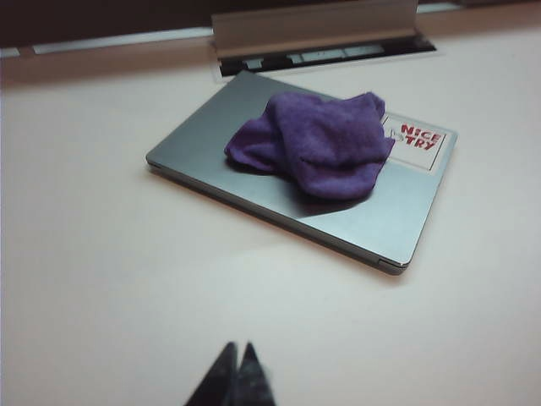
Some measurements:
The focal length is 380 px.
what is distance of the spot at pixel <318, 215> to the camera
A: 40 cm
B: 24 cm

A

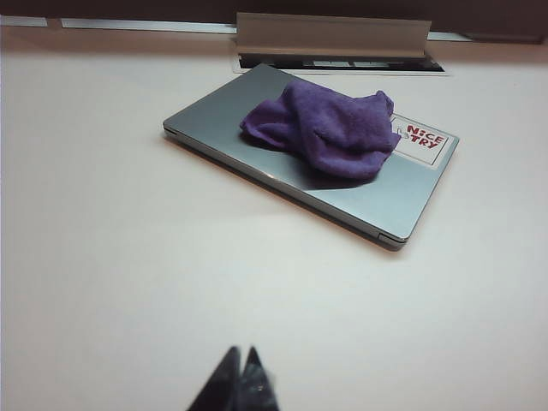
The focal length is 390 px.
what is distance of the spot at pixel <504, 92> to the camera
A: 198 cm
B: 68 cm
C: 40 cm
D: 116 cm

B

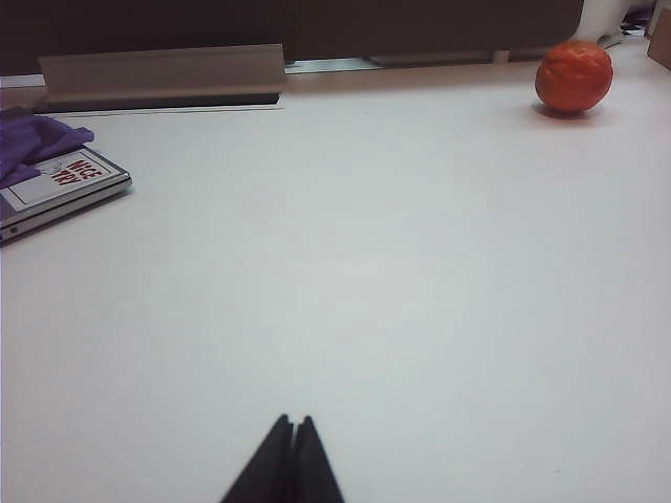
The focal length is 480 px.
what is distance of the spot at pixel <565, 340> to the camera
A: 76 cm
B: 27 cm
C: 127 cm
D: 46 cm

B

